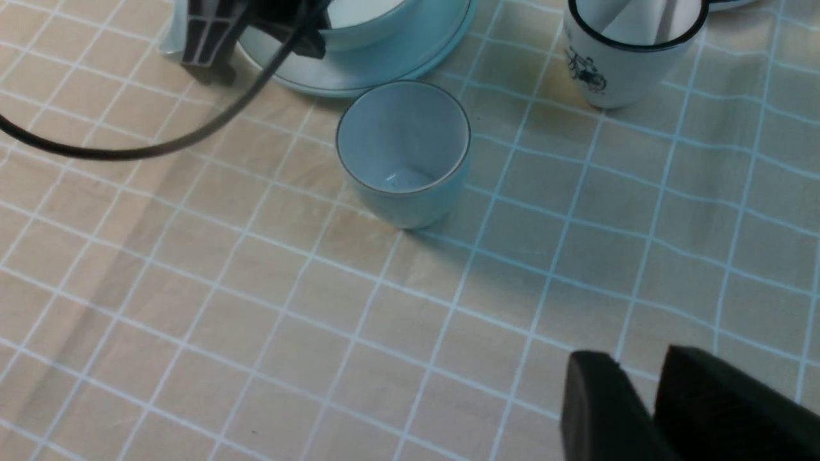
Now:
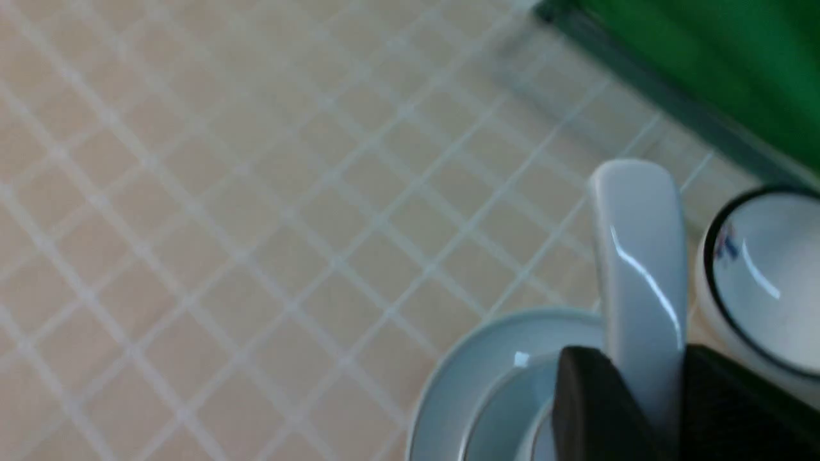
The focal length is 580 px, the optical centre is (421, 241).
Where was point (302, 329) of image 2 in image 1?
out of view
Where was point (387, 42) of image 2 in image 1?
out of view
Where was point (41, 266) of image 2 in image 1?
out of view
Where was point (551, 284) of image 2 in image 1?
out of view
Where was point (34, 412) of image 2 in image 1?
out of view
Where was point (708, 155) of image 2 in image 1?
out of view
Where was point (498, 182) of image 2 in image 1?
out of view
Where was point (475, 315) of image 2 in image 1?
out of view
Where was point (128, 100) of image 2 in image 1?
out of view
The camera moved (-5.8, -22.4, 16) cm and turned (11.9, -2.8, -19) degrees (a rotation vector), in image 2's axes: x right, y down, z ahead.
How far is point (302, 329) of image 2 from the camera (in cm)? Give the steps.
Match in image 1: out of view, so can't triangulate
Estimated depth ≈ 36.3 cm
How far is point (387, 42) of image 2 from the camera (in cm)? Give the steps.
Match in image 1: out of view, so can't triangulate
Estimated depth ≈ 50.7 cm
